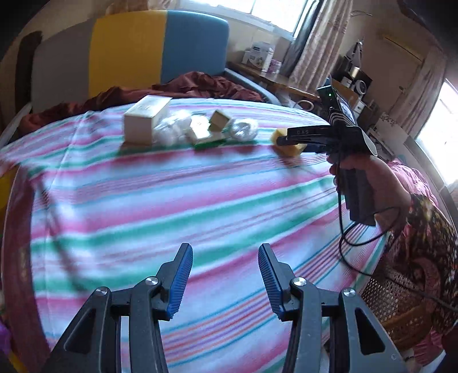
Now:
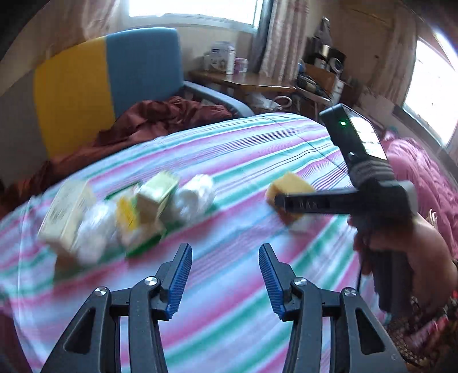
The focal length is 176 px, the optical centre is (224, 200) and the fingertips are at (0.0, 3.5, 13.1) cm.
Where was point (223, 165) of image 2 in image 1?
[260, 124]
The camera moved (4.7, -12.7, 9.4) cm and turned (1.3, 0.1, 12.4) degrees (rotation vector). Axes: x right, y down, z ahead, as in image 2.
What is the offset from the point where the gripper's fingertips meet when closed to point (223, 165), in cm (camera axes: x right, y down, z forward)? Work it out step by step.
Same point in image 1: (260, 124)
Lens distortion: too large to triangulate
Estimated depth ≈ 30.1 cm
Right of the camera ≈ -0.3 cm
Down from the camera ≈ -5.9 cm
From the fingertips = (right, down, depth) − fingertips = (-0.3, -5.9, 30.1) − (0.0, 3.5, 13.1) = (-0.3, -9.4, 17.0) cm
Would the fingertips close on that exact spot? no
